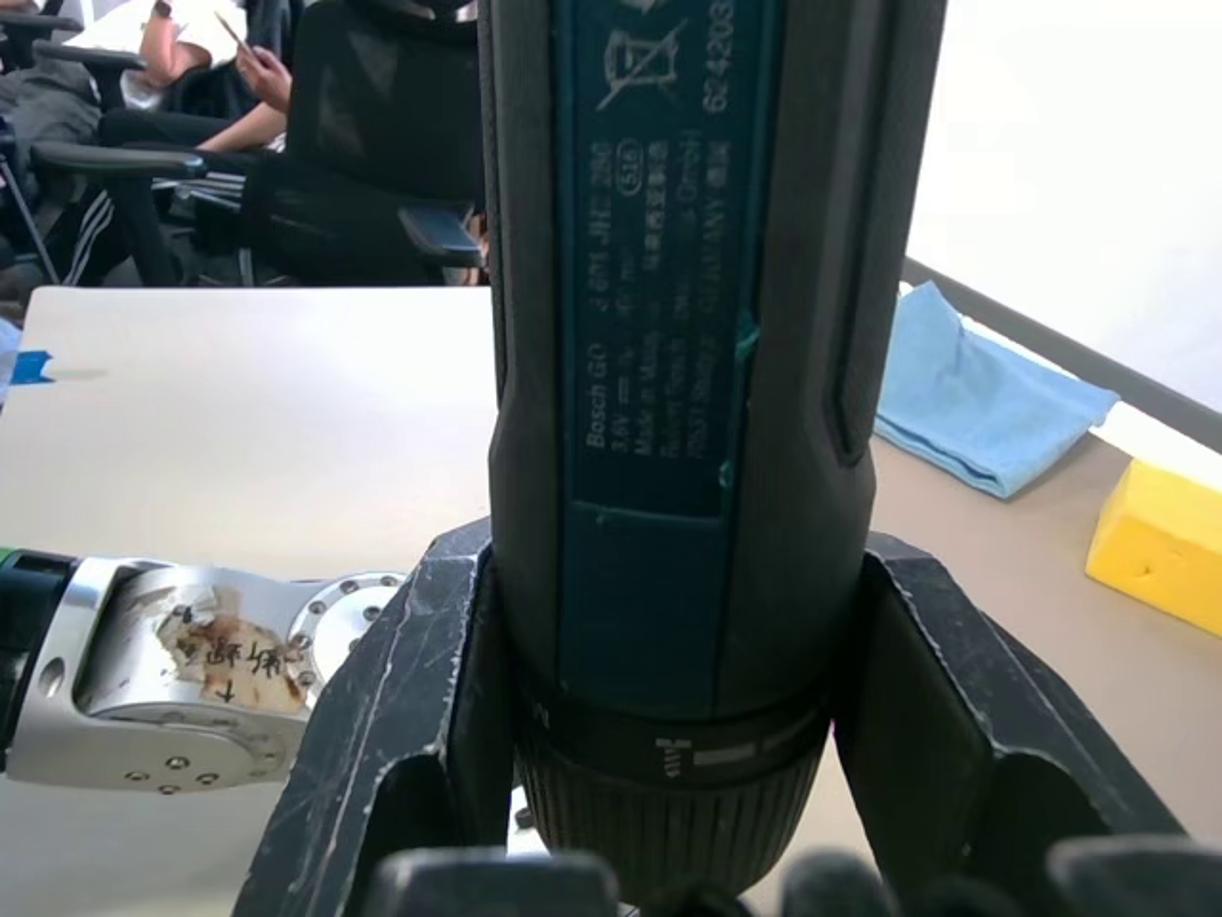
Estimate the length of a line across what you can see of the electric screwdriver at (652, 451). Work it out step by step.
Actual size ≈ 3.3 cm
Edges: (491, 451), (867, 451)
Size in pixels = 867 − 491 = 376 px
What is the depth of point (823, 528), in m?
0.064
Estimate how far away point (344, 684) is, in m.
0.062
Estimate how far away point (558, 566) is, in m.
0.066
